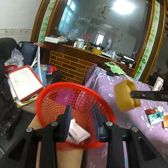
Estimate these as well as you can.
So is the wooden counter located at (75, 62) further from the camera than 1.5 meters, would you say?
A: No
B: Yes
A
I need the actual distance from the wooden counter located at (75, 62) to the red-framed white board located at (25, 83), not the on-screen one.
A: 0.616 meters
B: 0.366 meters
A
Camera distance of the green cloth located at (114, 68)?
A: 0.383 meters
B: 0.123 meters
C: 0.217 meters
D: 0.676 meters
D
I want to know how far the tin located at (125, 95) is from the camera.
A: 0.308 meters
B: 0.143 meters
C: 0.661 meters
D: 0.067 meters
B
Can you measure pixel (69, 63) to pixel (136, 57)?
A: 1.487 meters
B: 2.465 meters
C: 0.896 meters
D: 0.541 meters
C
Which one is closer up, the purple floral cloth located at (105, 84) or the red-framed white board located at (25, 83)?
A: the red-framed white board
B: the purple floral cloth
B
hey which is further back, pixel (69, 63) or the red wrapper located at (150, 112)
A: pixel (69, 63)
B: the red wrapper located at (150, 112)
A
